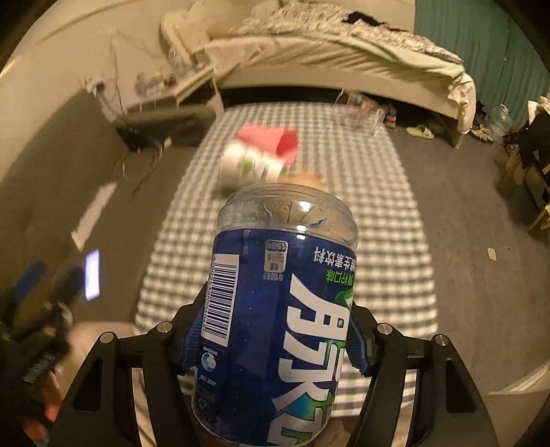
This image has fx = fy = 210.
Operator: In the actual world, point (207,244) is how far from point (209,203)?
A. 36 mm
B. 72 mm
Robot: B.
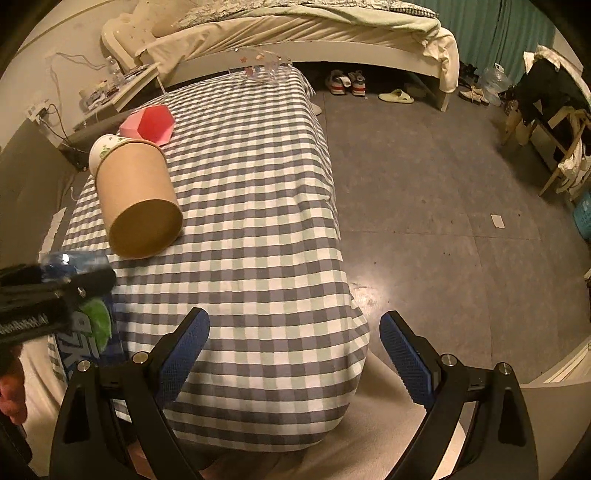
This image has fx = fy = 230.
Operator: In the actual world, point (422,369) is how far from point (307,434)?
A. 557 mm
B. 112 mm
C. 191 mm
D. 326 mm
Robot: B.
